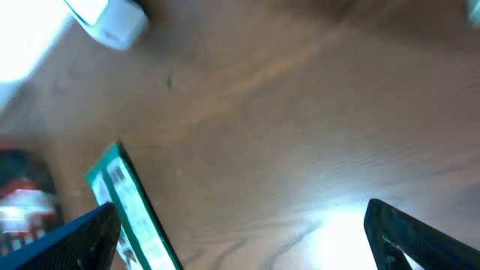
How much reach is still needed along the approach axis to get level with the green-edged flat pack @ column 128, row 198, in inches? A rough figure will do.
11 in along the approach axis.
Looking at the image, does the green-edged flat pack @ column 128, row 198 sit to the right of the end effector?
No
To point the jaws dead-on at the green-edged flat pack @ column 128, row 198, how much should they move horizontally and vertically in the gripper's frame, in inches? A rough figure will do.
It's 8 in left and 9 in down.
